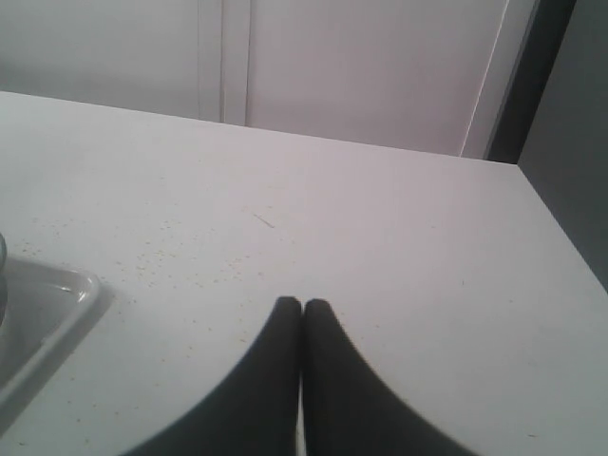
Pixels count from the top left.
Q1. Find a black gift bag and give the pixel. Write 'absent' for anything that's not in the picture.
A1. absent

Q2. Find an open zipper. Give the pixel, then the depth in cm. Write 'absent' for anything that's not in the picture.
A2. absent

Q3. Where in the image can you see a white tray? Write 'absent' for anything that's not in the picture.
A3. 56,303

